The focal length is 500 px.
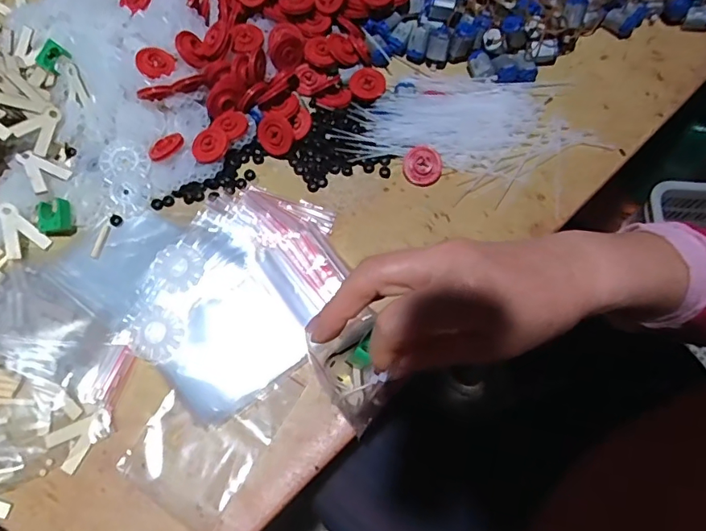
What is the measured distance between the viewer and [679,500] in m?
0.405

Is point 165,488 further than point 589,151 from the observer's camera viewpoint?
No

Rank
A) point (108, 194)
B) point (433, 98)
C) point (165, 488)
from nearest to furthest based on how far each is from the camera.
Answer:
point (165, 488) → point (108, 194) → point (433, 98)

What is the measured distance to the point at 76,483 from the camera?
0.339m

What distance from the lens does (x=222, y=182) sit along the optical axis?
1.392 feet

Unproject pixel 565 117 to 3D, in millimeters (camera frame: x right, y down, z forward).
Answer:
(191, -134, 456)

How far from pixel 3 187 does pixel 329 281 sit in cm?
27.5

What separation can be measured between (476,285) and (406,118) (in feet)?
0.779

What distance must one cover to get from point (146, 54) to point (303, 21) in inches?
5.66

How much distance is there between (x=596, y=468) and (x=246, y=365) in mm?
303

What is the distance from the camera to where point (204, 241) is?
1.311ft

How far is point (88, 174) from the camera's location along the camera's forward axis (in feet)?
1.379

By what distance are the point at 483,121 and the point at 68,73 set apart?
0.364m

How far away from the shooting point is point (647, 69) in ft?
1.569

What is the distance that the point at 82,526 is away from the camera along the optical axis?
0.330 meters

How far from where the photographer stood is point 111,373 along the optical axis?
0.363 meters

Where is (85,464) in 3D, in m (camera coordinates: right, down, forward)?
(-0.184, 0.137, 0.343)

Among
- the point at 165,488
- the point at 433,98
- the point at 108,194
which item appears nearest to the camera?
the point at 165,488

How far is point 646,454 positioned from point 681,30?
1.306 ft

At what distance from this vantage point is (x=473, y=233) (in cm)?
41.3

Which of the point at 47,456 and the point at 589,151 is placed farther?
the point at 589,151

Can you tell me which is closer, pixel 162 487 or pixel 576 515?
pixel 162 487

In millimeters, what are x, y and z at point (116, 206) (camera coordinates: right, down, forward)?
(-195, -48, 409)
